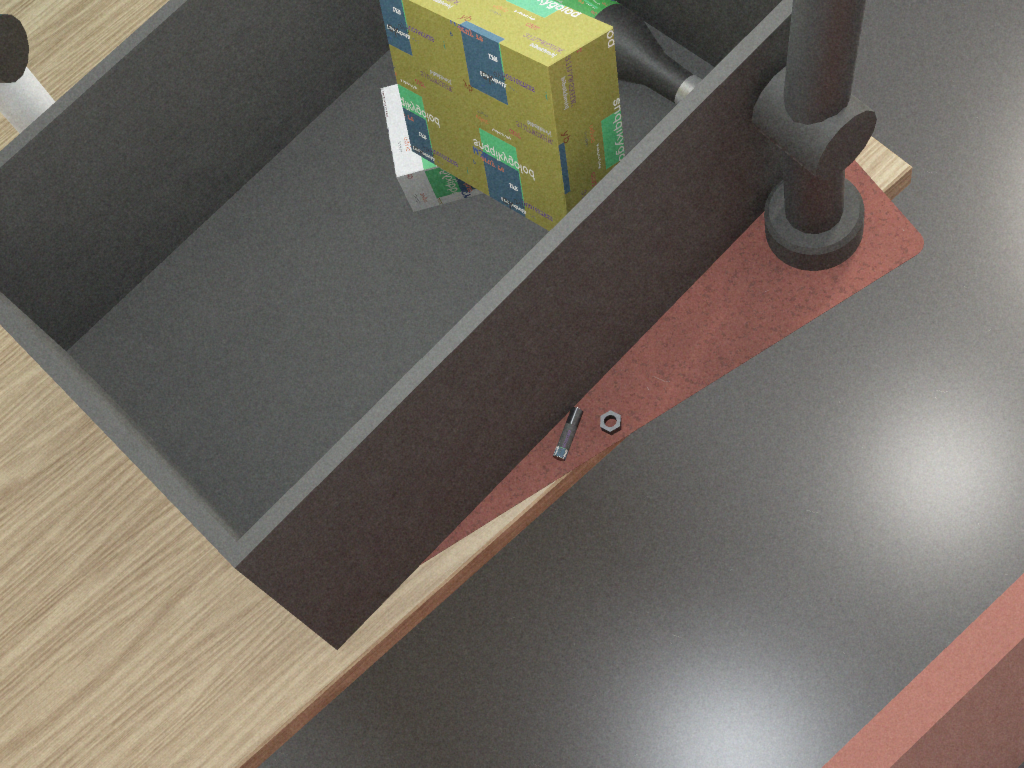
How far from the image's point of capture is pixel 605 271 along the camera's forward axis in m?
1.05

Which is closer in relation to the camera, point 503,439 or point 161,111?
point 503,439

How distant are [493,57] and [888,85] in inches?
56.38

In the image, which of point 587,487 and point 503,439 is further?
point 587,487

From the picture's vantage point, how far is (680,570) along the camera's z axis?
2027 millimetres

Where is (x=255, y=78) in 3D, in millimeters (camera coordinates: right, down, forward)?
(-222, -265, 1237)

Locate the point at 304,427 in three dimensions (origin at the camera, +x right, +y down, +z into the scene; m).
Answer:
(-0.174, 0.036, 1.197)

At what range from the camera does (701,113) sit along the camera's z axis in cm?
100.4

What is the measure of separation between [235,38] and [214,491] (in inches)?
14.88

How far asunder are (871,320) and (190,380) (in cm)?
121.0

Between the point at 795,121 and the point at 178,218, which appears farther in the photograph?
the point at 178,218

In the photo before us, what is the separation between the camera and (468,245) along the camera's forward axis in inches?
48.79

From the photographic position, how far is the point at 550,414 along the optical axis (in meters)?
1.14

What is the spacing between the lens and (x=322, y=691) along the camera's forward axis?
3.621 feet

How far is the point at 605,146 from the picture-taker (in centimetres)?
105.3

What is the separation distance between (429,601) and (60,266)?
0.42 meters

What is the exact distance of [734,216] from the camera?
1.16 metres
